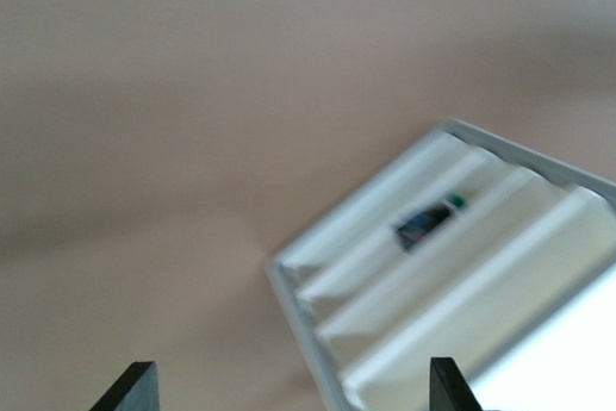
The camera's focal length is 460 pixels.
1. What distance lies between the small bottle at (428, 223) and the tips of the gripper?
Around 33.4cm.
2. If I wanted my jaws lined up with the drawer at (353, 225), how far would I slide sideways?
4.3cm to the right.
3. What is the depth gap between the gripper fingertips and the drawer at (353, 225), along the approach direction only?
Around 39.0cm.
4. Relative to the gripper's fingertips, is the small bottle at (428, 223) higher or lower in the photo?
Higher.
